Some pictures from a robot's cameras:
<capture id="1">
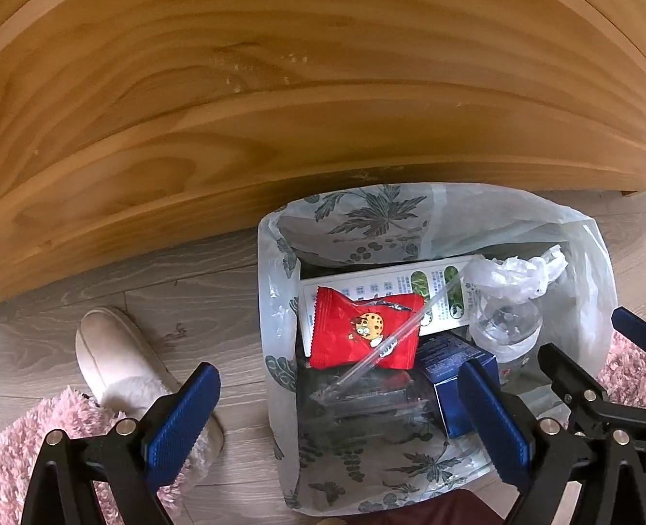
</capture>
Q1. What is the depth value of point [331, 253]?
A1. 22.5 centimetres

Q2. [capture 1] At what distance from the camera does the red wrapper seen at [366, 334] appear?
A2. 23.4 centimetres

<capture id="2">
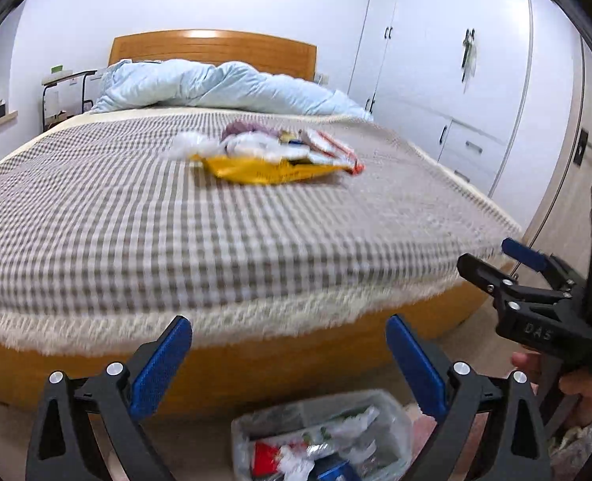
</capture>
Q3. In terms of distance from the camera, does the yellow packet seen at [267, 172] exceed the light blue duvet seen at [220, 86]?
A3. Nope

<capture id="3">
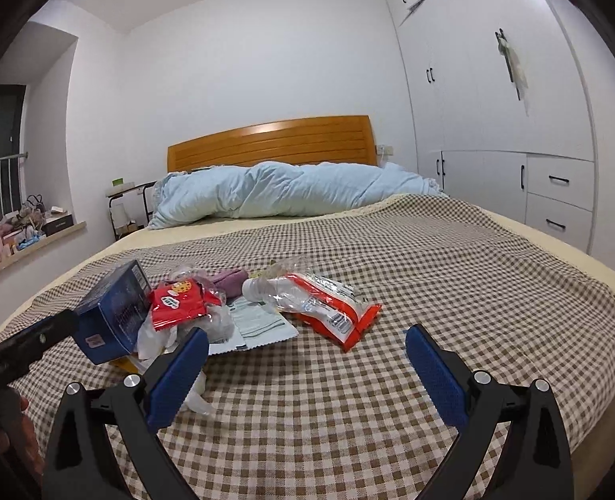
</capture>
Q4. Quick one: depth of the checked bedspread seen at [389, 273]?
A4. 39.0 centimetres

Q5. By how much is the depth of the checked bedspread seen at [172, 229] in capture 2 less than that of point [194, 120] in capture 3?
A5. 155.7 centimetres

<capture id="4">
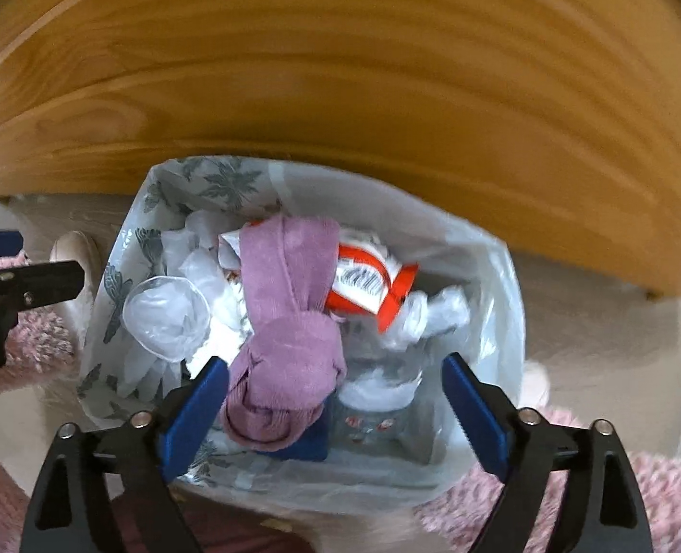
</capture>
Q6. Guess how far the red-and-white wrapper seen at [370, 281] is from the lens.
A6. 17.1 centimetres

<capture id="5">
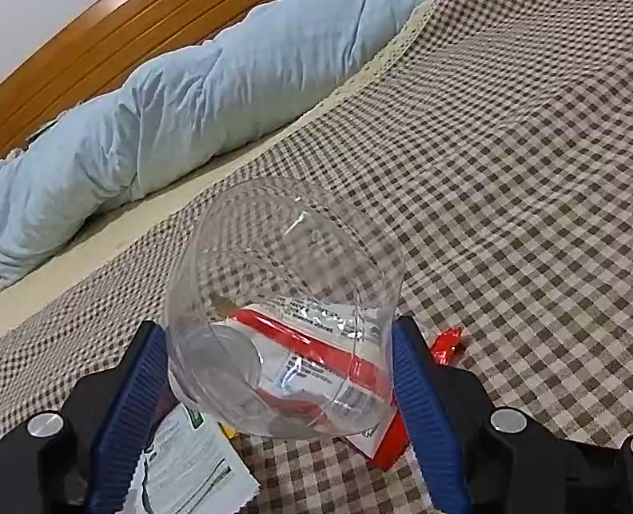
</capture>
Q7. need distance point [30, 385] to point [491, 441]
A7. 59.2 centimetres

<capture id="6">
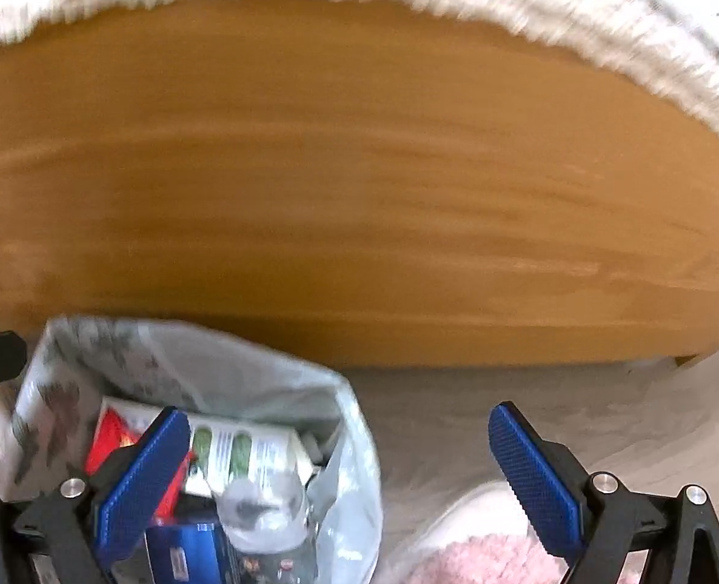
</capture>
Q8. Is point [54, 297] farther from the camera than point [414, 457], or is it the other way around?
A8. Point [414, 457]

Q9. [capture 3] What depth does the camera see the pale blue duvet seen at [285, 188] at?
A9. 88.3 centimetres

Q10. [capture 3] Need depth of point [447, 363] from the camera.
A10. 7.0 centimetres

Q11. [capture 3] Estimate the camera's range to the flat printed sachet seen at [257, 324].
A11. 24.3 centimetres

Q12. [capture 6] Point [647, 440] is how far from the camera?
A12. 42.7 centimetres

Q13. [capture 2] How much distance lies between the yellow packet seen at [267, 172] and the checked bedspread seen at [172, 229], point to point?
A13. 13.9 centimetres

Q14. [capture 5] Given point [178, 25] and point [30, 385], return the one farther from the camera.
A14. Point [178, 25]

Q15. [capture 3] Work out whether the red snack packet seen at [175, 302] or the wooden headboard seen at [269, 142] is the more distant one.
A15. The wooden headboard

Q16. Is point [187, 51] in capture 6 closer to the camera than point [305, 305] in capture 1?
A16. Yep

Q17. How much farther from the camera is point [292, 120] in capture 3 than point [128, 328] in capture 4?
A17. 160.1 centimetres

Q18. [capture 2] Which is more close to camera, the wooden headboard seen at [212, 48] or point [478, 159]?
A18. Point [478, 159]

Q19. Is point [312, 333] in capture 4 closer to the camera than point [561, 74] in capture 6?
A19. Nope

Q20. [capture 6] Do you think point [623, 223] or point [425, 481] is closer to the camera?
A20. Point [623, 223]

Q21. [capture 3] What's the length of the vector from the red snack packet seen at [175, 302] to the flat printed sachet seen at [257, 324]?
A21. 8.7 centimetres

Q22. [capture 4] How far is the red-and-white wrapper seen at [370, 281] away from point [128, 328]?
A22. 17.4 centimetres

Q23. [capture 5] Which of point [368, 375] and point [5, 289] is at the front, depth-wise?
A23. Point [368, 375]

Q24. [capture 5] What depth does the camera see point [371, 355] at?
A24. 13.4 centimetres

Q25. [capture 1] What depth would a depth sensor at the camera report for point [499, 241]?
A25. 23.8 centimetres

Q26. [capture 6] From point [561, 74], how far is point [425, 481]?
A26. 40.2 centimetres

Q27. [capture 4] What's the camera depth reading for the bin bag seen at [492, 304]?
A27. 16.1 centimetres

